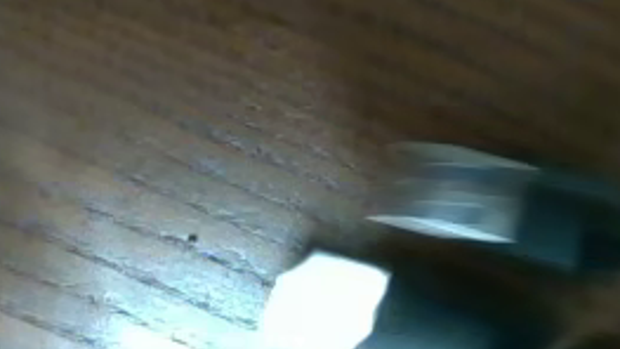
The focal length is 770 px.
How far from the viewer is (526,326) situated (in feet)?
0.405

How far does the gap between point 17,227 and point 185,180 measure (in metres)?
0.027

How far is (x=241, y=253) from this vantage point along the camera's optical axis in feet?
0.386

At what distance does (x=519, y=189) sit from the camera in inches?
4.65

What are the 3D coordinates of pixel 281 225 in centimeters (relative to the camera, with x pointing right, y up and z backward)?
(-0.5, -0.8, -11.7)

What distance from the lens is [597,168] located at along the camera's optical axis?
4.66 inches

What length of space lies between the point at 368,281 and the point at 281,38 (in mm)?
39

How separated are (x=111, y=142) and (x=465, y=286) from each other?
5.9cm

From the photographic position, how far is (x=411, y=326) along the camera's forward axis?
4.82 inches

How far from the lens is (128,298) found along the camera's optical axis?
118 millimetres

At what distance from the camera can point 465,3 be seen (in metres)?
0.111

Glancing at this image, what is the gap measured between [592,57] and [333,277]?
49mm

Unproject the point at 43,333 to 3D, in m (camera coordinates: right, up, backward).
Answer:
(-0.043, -0.026, -0.119)

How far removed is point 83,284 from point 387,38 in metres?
0.059

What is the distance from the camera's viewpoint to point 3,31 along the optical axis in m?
0.108

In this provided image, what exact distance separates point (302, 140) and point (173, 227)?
0.024m

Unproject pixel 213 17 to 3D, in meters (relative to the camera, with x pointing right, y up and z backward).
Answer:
(-0.014, 0.022, -0.110)

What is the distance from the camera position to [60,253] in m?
0.116
